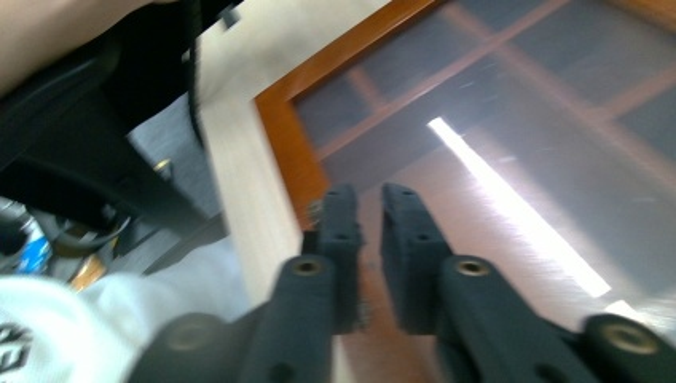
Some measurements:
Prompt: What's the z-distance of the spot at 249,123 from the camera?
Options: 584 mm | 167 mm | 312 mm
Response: 312 mm

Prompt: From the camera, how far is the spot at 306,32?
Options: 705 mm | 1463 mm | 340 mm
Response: 340 mm

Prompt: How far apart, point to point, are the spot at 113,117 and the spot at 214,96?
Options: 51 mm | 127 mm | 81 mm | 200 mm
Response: 127 mm

